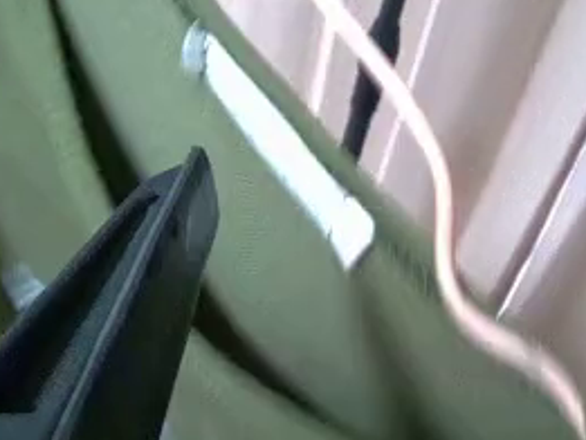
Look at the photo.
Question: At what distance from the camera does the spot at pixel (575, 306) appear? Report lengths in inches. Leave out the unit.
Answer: 29.9

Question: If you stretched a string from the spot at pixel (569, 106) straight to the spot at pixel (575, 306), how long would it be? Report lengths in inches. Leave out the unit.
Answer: 9.2

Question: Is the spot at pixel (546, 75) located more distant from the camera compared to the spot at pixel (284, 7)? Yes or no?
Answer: No.

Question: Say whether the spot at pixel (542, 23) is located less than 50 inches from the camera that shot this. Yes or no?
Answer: Yes.

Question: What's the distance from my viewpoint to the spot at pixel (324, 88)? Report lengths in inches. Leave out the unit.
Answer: 37.2

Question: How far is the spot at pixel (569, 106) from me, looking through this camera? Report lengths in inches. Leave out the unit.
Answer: 26.1

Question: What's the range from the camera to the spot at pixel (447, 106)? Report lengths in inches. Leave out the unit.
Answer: 29.5

